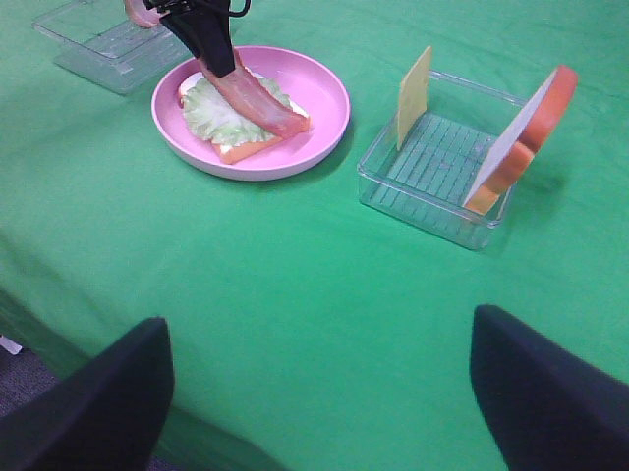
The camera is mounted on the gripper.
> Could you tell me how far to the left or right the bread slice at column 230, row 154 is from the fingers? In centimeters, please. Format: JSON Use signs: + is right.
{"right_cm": -7.4}
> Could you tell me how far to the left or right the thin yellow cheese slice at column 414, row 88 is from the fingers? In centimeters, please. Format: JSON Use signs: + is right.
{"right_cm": 11.3}
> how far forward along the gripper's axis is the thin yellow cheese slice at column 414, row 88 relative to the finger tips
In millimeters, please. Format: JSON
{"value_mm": 426}
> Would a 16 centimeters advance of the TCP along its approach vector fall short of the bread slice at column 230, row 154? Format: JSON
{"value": true}
